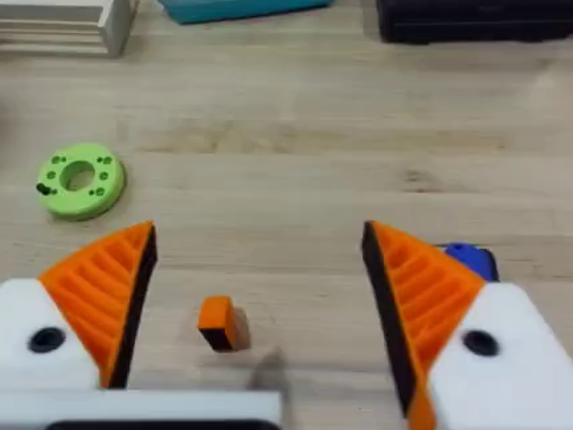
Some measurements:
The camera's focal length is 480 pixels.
1. Estimate how far from the lens the spot at pixel (520, 21) is. A rough figure will do.
Close to 0.57 m.
2. Compute the depth of the spot at pixel (200, 261) in camera coordinates. A rough figure will do.
Maybe 0.48 m.
3. What's the distance to the spot at pixel (200, 383) from the camera position? A rough figure will do.
Maybe 0.43 m.
4. Please report the distance between the lens and the spot at pixel (564, 183). A rough figure will do.
Roughly 0.51 m from the viewpoint.
5. Distance of the spot at pixel (409, 221) relative to the spot at pixel (9, 33)? A rough figure will do.
Just about 0.54 m.
